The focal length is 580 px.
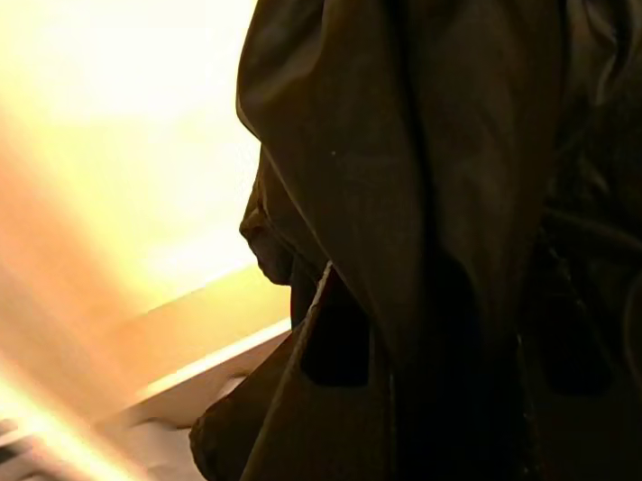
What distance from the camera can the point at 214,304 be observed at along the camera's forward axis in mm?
459

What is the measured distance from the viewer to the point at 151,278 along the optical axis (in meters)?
0.465

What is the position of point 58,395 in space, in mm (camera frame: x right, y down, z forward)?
(-158, 95, 370)

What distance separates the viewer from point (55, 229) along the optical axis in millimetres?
410

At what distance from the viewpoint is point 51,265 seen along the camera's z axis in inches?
16.43

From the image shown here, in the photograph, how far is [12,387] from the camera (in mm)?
324

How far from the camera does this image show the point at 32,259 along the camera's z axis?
40.4cm

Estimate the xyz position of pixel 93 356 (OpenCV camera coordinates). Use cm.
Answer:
(-16.3, 8.4, 44.0)

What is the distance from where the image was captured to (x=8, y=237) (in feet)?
1.278

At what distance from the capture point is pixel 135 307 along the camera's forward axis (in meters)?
0.469

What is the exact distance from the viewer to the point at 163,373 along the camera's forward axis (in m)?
0.431

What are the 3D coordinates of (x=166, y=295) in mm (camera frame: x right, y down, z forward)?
(-120, 44, 474)
